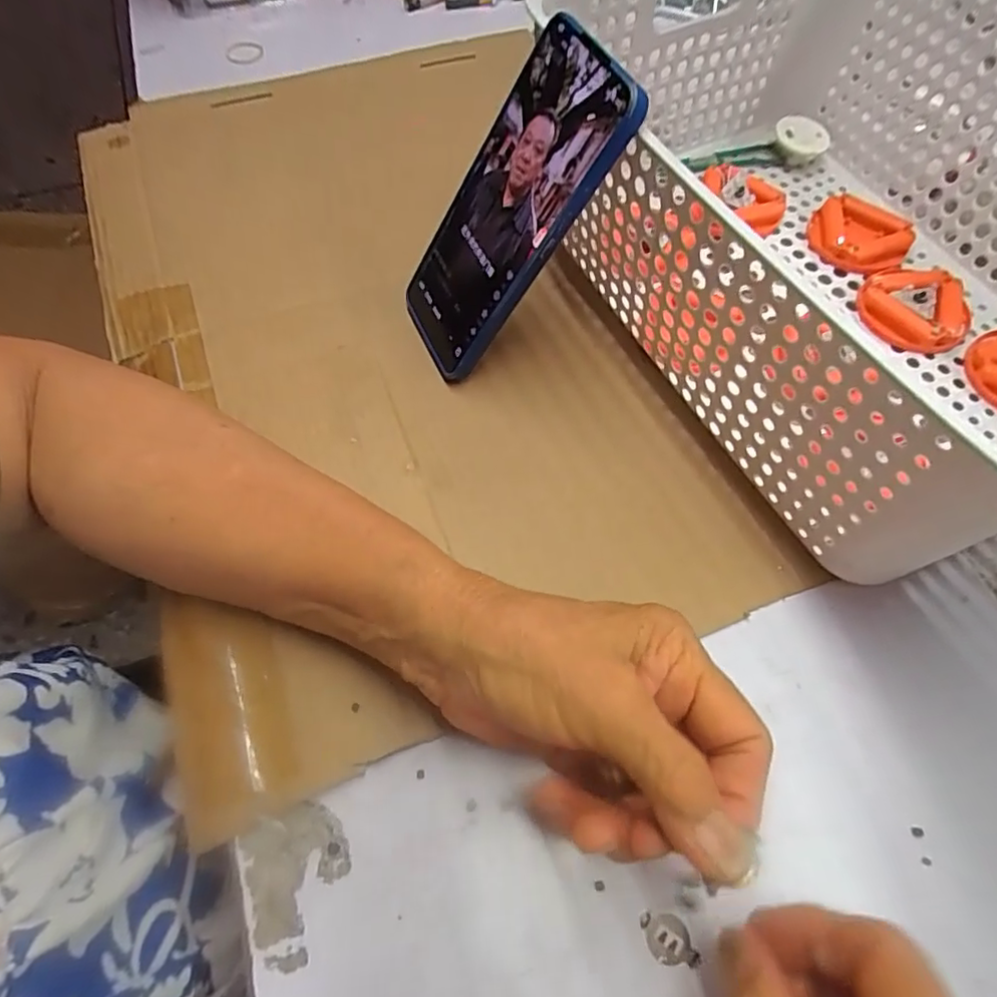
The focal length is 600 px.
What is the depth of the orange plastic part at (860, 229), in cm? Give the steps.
Opposite edges: (810, 217), (903, 259)
True size across the view ≈ 6.8 cm
Size in the image = √((903 − 810)² + (259 − 217)²) = 102 px
Depth = focal length × true size ÷ size in the image = 600 × 6.8 ÷ 102 = 40.0 cm
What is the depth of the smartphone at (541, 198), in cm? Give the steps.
Opposite edges: (611, 55), (422, 341)
True size across the view ≈ 17.6 cm
Size in the image = √((611 − 422)² + (341 − 55)²) = 343 px
Depth = focal length × true size ÷ size in the image = 600 × 17.6 ÷ 343 = 30.8 cm
